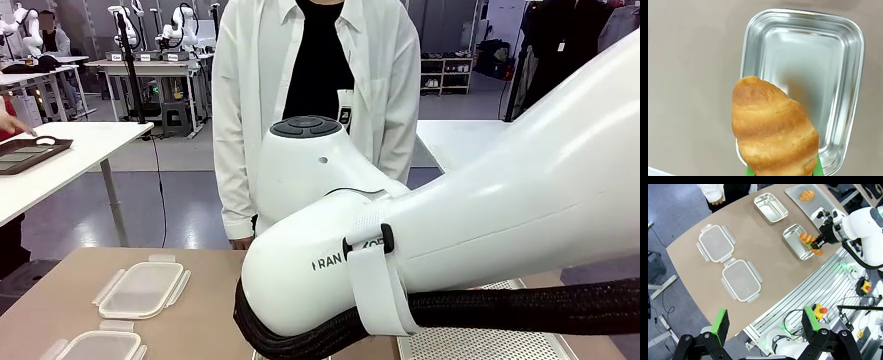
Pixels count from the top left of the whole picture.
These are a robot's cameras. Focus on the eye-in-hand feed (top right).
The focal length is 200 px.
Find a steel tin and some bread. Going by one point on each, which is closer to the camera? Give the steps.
Steel tin: at (832, 74), depth ≈ 25.7 cm
Bread: at (774, 140), depth ≈ 10.7 cm
Depths: 10.7 < 25.7
Answer: bread
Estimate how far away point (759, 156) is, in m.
0.106
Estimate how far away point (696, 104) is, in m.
0.282
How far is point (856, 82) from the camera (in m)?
0.203
